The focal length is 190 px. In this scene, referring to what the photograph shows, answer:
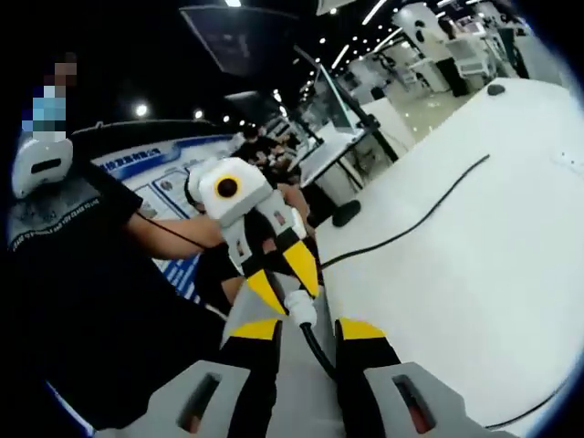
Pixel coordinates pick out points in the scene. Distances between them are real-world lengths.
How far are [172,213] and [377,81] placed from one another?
220.44 inches

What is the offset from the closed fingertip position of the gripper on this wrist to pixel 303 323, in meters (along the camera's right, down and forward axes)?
(-0.002, 0.007, -0.001)

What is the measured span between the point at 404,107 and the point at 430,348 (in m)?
4.305

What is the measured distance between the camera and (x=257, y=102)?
1122mm

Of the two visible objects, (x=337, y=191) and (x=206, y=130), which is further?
(x=206, y=130)

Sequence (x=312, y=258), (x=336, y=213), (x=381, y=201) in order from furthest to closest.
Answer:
1. (x=336, y=213)
2. (x=381, y=201)
3. (x=312, y=258)

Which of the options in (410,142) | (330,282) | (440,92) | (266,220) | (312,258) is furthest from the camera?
(440,92)

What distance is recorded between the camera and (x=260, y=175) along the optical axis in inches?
7.95

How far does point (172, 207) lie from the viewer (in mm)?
1436

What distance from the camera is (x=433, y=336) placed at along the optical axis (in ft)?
0.570

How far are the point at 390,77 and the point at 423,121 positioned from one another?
9.708 feet

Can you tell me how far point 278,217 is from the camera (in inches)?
7.80

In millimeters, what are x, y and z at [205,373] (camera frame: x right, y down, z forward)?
(-34, 53, 48)

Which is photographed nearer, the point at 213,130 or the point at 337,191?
the point at 337,191

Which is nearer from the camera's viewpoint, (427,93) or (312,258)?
(312,258)

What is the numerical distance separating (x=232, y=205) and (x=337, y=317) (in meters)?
0.267

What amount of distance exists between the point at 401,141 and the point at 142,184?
2.513 m

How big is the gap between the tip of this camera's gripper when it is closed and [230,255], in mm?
111

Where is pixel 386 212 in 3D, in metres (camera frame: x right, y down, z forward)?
(0.207, -0.034, 0.433)

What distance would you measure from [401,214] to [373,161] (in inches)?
83.80

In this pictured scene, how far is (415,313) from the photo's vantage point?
0.220 metres

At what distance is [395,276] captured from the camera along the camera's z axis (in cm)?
29.6

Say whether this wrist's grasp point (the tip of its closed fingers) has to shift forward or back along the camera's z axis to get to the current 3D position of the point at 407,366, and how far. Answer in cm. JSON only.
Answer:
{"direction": "back", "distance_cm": 7.8}

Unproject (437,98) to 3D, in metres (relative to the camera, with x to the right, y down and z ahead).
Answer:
(2.481, -2.323, 2.229)

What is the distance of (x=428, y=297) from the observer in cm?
22.1

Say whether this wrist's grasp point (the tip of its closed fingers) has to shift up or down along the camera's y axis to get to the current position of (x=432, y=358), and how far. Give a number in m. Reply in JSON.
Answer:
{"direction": "down", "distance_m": 0.100}

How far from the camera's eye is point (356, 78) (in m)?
3.917
